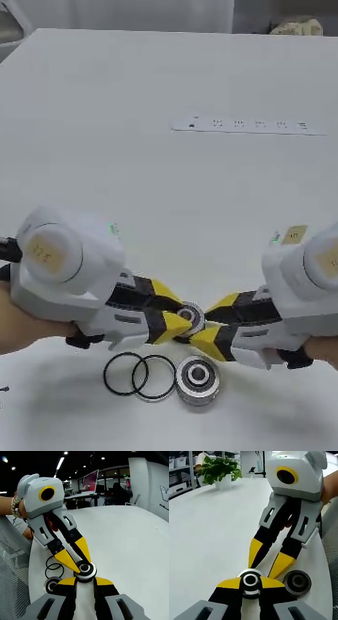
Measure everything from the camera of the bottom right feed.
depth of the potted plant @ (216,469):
60.8 cm
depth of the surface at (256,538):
15.6 cm
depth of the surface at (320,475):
9.3 cm
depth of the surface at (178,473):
176.4 cm
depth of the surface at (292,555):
11.9 cm
